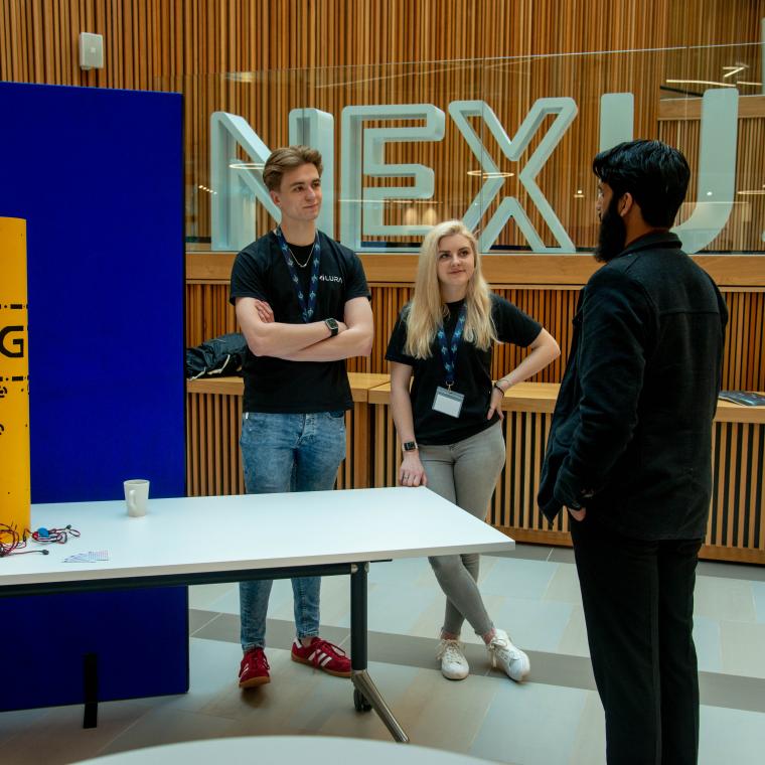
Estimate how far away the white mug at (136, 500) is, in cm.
253.9
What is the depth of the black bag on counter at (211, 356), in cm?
528.5
